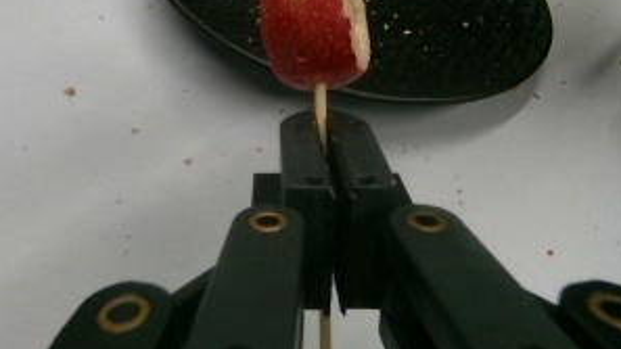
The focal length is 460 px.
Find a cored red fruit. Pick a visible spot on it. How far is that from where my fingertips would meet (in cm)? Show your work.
Where the fingertips would meet: pixel (312, 153), depth ≈ 11.4 cm
Cored red fruit: pixel (314, 34), depth ≈ 8.3 cm
Ahead = object depth - fingertip depth = 8.3 - 11.4 = -3.1 cm
Right of the fingertips ≈ -0.2 cm
Down from the fingertips ≈ -2.4 cm
Distance = sqrt(ahead^2 + right^2 + down^2) = sqrt((-3.1)^2 + (-0.2)^2 + (-2.4)^2) = 3.9 cm
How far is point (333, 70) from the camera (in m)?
0.086
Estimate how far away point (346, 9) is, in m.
0.082
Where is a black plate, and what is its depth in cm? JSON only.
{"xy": [456, 7], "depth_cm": 24.2}
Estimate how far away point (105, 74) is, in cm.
18.6
